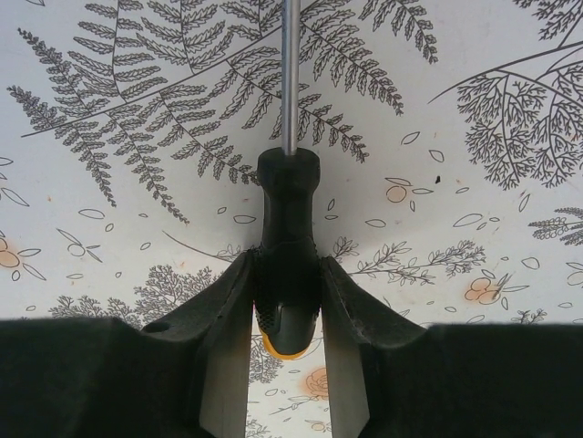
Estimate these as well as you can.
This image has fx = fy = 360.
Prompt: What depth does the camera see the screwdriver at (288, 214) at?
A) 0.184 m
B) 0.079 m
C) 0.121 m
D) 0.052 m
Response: C

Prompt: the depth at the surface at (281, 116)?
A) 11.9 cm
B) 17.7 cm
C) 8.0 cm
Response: A

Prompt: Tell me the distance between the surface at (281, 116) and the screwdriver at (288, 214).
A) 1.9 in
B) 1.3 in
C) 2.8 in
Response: B

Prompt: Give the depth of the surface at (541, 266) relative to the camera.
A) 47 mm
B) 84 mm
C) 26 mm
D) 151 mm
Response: D

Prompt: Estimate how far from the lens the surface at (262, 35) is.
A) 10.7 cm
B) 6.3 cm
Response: A

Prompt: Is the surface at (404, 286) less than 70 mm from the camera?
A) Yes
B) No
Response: B

